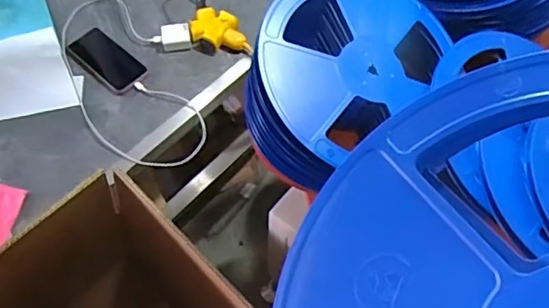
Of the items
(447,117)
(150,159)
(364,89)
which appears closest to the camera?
(447,117)

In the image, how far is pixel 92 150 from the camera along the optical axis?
921 millimetres

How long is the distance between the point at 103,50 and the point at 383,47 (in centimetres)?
53.9

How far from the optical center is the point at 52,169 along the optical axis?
903mm

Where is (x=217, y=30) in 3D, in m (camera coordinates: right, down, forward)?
(-0.106, -0.230, 1.024)

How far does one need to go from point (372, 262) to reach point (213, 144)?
3.394 ft

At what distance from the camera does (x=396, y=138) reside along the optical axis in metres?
0.322

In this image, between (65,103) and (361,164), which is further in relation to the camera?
(65,103)

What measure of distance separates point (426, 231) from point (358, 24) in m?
0.522

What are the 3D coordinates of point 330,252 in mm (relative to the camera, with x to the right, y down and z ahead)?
(33, 58, 322)

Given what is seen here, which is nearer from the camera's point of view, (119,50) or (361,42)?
(361,42)

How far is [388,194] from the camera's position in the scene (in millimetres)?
323

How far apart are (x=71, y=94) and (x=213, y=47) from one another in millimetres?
270

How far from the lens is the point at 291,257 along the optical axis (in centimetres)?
32.2

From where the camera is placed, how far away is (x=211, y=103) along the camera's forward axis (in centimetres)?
101.6

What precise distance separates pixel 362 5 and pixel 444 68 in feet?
0.496

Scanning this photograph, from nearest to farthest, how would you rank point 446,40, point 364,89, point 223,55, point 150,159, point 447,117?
point 447,117, point 364,89, point 446,40, point 150,159, point 223,55

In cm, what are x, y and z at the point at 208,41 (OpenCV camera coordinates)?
(-12.3, -20.9, 102.5)

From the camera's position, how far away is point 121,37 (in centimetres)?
105.1

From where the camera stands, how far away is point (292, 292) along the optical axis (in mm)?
316

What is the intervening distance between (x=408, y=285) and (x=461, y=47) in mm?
600

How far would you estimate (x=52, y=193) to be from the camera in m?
0.883

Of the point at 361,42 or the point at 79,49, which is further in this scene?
the point at 79,49
